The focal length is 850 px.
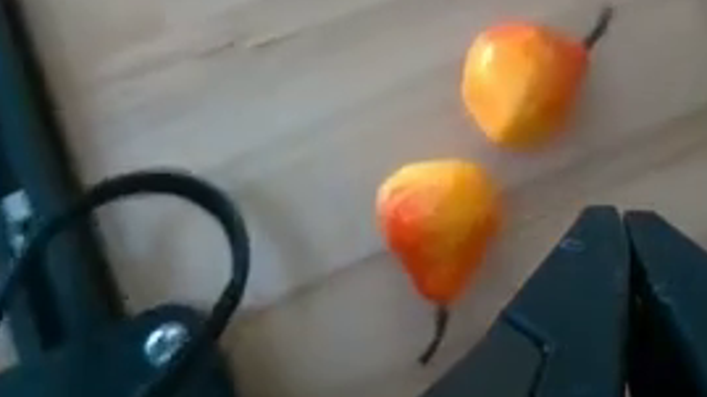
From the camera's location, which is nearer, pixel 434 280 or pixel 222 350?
pixel 434 280

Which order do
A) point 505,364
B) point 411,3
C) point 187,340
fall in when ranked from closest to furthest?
point 505,364
point 187,340
point 411,3

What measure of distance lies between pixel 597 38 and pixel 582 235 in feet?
0.491

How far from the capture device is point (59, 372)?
0.221 metres

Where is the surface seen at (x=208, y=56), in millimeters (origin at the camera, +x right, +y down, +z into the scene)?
(-39, -40, 245)

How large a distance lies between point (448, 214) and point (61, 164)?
0.105m

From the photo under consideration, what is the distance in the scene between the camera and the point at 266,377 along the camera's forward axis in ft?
0.776

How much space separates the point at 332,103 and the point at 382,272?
4.8cm

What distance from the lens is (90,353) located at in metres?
0.220

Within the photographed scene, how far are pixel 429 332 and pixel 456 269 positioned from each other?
0.023 meters

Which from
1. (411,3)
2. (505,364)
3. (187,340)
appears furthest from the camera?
(411,3)

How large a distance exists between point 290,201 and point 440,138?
4.3 cm

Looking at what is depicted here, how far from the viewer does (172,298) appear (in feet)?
0.794

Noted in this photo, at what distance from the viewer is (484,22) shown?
23.3 cm

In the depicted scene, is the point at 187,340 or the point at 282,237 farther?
the point at 282,237

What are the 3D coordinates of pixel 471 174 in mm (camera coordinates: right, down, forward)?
(30, -6, 216)

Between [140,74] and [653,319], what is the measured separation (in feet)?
0.640

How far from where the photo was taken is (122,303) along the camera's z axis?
0.787ft

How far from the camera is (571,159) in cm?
22.7

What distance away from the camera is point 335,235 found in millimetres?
236

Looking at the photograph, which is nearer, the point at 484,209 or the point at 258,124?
the point at 484,209

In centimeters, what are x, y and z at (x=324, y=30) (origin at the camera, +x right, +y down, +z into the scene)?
(-0.7, -4.7, 24.0)

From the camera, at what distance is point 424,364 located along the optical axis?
23.0cm
